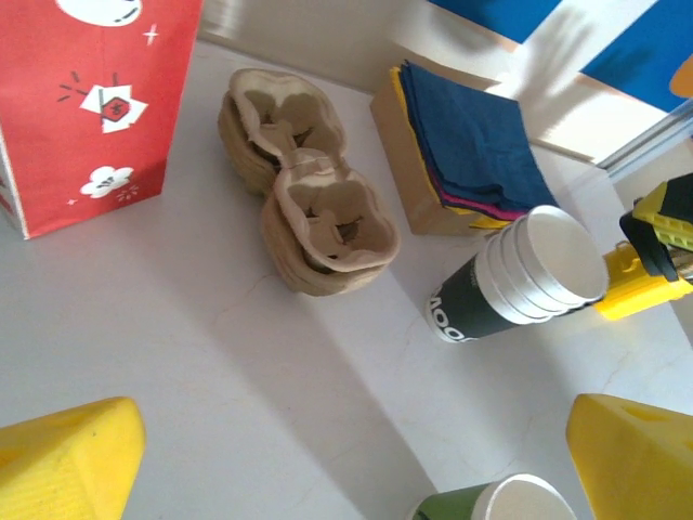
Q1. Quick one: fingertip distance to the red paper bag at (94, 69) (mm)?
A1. around 233 mm

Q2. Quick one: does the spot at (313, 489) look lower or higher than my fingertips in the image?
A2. lower

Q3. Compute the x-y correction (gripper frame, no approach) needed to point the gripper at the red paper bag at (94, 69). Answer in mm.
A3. left by 138 mm, up by 66 mm

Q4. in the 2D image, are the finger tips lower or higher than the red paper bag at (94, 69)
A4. lower

